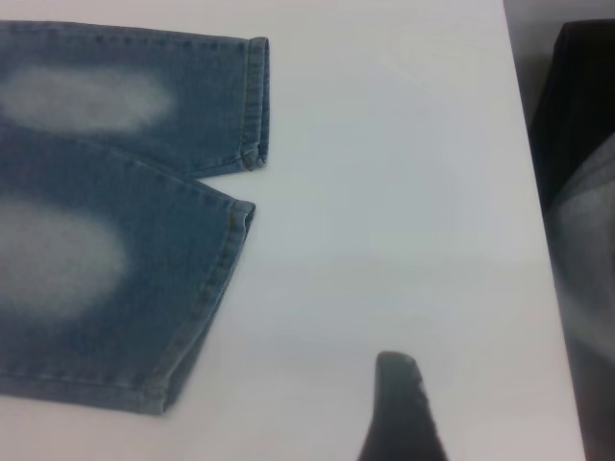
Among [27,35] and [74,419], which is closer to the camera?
[74,419]

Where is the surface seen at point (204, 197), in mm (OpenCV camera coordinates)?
(-86, -34, 514)

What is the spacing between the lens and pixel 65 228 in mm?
492

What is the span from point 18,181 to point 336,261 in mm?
288

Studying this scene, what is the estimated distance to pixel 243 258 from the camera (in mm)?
481

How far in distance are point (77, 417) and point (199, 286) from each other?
0.414ft

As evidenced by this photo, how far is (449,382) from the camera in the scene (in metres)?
0.42

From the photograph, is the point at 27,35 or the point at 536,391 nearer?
the point at 536,391

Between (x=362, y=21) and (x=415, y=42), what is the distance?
0.214ft

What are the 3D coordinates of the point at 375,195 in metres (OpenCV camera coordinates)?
(0.065, -0.036, 0.518)

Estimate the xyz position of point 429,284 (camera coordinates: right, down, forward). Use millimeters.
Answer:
(102, 39, 469)

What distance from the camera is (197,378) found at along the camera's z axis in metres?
0.42

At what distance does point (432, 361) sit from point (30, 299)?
1.016ft

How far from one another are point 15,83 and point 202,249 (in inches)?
11.09

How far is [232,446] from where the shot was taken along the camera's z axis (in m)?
0.40

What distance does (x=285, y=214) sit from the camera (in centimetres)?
50.6

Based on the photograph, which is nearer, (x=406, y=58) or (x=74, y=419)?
(x=74, y=419)

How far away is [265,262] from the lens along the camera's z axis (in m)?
0.48

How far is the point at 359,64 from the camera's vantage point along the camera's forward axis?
61.2 centimetres

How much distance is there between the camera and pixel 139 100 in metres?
0.58

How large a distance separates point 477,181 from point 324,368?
22.6 cm
